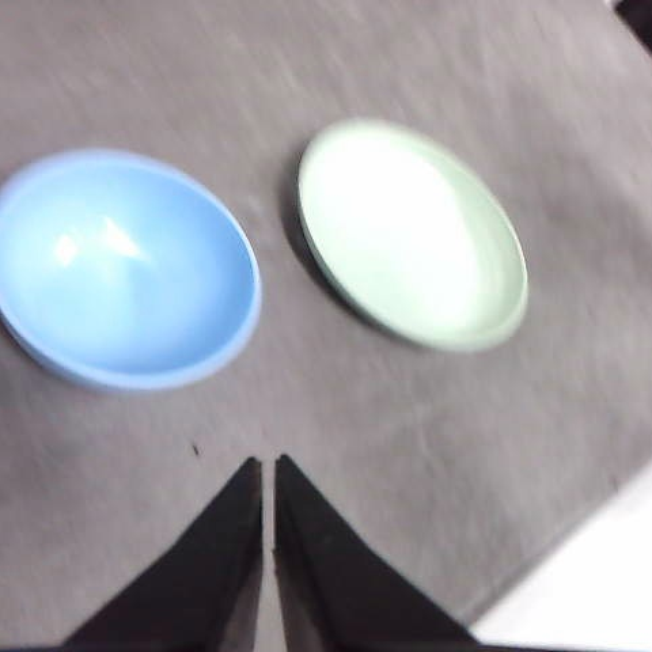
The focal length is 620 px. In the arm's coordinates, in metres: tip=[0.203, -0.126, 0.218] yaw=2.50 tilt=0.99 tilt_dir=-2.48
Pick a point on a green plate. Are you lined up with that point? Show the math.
Green plate: pixel (409, 234)
Spot straight below the gripper: (110, 622)
Gap right in the image ≈ 0.195 m
Gap up in the image ≈ 0.288 m
Image right, in the arm's axes = (cos(yaw), sin(yaw)) = (cos(2.50), sin(2.50)) = (-0.801, 0.598)
Image up, in the arm's axes = (-sin(yaw), cos(yaw)) = (-0.598, -0.801)
Move = gap right * image right + gap up * image up = 0.195 * (-0.801, 0.598) + 0.288 * (-0.598, -0.801) = (-0.328, -0.114) m
New position = tip + move = (0.203, -0.126) + (-0.328, -0.114) = (-0.125, -0.240) m
Distance to move = sqrt((-0.328)^2 + (-0.114)^2) = 0.347 m
Lined up (within 0.02 m)? 0.347 >= 0.02, so no
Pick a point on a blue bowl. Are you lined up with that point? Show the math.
Blue bowl: pixel (121, 272)
Spot straight below the gripper: (110, 622)
Gap right in the image ≈ -0.021 m
Gap up in the image ≈ 0.183 m
Image right, in the arm's axes = (cos(yaw), sin(yaw)) = (cos(2.50), sin(2.50)) = (-0.801, 0.598)
Image up, in the arm's axes = (-sin(yaw), cos(yaw)) = (-0.598, -0.801)
Move = gap right * image right + gap up * image up = -0.021 * (-0.801, 0.598) + 0.183 * (-0.598, -0.801) = (-0.093, -0.159) m
New position = tip + move = (0.203, -0.126) + (-0.093, -0.159) = (0.110, -0.285) m
Distance to move = sqrt((-0.093)^2 + (-0.159)^2) = 0.184 m
Lined up (within 0.02 m)? 0.184 >= 0.02, so no
